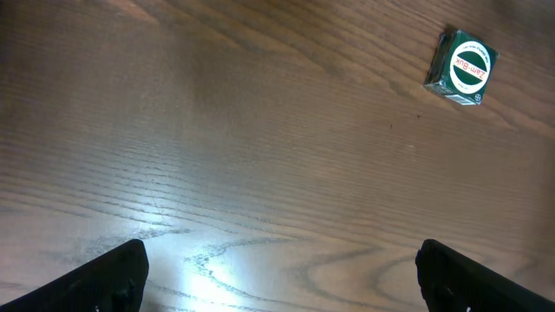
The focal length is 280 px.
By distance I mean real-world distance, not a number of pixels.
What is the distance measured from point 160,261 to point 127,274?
0.687 feet

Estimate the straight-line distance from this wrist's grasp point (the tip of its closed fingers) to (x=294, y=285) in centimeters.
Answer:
24.8

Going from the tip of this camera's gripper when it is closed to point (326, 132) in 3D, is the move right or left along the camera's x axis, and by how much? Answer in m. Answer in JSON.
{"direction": "right", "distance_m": 0.051}

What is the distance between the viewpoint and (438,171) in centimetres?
34.8

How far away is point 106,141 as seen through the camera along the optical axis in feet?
0.811

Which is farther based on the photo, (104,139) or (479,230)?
(479,230)

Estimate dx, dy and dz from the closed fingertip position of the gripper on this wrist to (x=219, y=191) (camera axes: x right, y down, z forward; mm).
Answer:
(-59, 0, 185)

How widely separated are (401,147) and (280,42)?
183mm

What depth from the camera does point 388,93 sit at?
315 mm

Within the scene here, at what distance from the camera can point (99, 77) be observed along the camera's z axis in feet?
0.785

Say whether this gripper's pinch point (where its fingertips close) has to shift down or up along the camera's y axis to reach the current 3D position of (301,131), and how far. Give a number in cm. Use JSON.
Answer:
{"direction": "up", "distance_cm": 6.0}

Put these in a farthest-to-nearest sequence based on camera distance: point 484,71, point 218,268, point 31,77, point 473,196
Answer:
point 473,196 → point 484,71 → point 218,268 → point 31,77

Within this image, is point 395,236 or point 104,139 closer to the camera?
point 104,139

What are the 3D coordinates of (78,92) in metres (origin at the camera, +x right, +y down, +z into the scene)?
(-0.171, -0.055, 0.237)

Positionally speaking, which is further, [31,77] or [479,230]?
[479,230]

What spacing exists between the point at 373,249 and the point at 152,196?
0.255m

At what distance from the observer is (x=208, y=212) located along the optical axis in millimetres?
280

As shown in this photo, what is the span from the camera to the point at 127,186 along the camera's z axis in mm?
257

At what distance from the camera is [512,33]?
35.0 centimetres

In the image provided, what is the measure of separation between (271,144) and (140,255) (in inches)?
7.97

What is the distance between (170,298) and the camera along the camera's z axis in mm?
281

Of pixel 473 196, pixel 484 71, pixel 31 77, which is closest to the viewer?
pixel 31 77

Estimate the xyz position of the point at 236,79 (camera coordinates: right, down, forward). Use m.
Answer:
(-0.042, -0.074, 0.270)

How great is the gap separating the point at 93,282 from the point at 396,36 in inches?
13.30

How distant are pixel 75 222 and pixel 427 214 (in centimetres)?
38.3

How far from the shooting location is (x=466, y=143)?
35.4 cm

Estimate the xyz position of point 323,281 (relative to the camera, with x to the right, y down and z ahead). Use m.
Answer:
(0.051, 0.144, 0.325)
